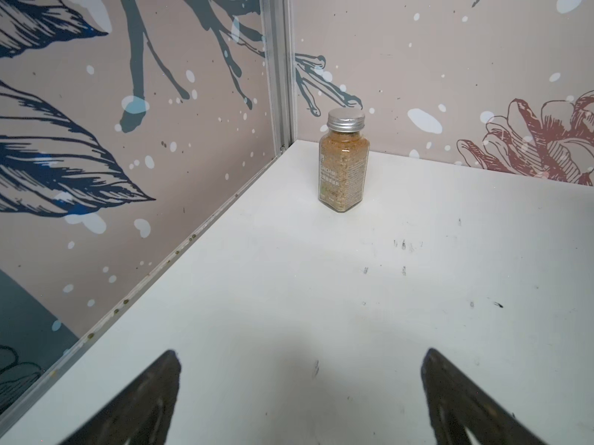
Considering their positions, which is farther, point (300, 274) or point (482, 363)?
point (300, 274)

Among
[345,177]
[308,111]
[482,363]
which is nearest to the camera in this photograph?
[482,363]

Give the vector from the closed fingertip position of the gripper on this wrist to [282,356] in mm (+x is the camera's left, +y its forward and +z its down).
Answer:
(12, 114, 54)

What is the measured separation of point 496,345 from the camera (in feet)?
0.681

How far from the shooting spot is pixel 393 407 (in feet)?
0.593

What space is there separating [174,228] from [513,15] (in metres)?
0.544

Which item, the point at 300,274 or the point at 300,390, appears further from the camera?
the point at 300,274

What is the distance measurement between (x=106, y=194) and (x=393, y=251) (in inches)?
12.63

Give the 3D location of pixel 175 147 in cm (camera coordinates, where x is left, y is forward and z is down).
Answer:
(16.1, 33.1, -9.4)

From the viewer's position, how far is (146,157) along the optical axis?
0.300 meters

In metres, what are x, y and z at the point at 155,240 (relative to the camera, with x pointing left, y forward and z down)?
(0.189, 0.338, 0.022)

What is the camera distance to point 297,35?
0.450 m

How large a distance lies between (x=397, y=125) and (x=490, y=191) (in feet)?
0.625

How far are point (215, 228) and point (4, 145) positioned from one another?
0.191 meters

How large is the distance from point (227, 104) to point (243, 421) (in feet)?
1.263

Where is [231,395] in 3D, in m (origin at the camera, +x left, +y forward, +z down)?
(0.049, 0.191, 0.121)

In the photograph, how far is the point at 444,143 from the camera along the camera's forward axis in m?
0.448

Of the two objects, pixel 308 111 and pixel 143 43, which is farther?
pixel 308 111

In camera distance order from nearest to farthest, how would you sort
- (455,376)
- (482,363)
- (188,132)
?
(455,376) → (482,363) → (188,132)

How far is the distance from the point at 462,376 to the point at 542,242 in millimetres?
313

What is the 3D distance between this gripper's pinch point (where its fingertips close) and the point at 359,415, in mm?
122

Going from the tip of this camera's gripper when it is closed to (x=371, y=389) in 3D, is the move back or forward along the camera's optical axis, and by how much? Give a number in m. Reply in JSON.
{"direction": "forward", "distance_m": 0.094}

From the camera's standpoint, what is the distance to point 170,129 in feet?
1.045

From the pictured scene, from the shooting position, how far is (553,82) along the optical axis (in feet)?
1.151

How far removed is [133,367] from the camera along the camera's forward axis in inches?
8.19

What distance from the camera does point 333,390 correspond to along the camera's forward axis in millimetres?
190

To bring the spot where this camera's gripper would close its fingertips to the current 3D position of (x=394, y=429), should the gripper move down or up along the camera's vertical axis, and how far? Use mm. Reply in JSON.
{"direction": "down", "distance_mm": 82}
